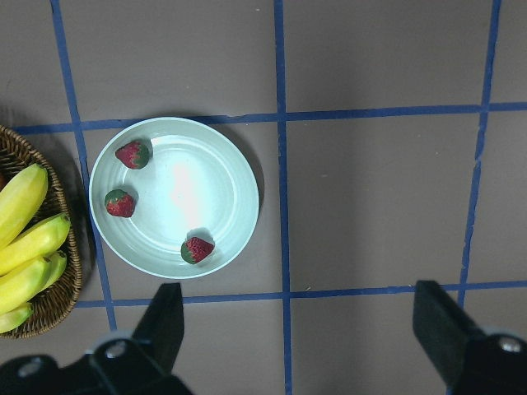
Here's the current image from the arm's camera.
How far does the plate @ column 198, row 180 sit to either side of the jaws?
=> 4.1 inches left.
How far back from the lens is the plate?
=> ~18.2 inches.
